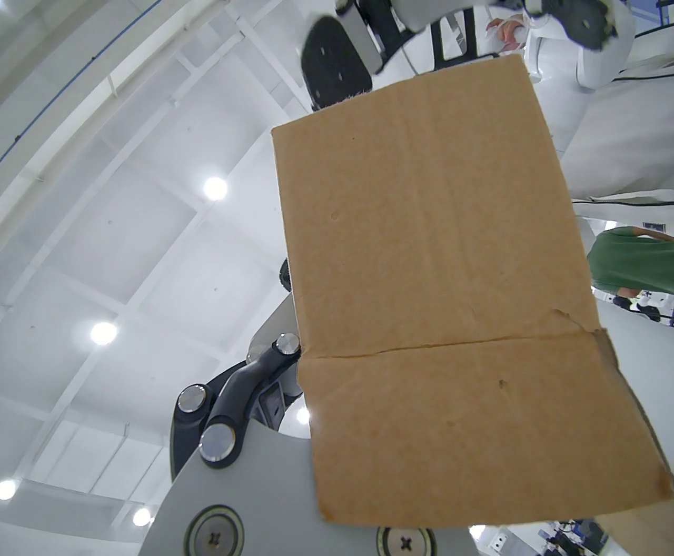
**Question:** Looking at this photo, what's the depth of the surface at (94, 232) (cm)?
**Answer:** Maybe 395.0 cm.

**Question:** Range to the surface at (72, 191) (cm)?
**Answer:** 372.5 cm.

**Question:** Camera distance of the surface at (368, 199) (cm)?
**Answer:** About 13.5 cm.

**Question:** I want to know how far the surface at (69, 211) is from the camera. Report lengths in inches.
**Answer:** Looks like 147.6 in.

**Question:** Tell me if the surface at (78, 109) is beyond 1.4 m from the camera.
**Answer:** Yep

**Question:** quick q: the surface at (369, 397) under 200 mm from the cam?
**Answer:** Yep

